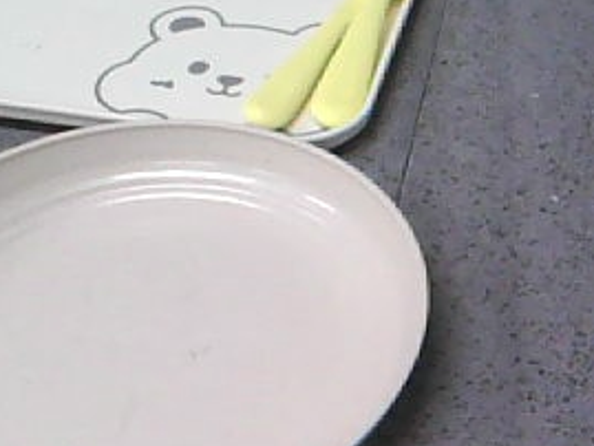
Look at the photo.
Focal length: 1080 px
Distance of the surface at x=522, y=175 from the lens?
That's 44.9 cm.

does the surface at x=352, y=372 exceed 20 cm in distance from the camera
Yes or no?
Yes.

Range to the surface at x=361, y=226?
I'd say 40.8 cm.

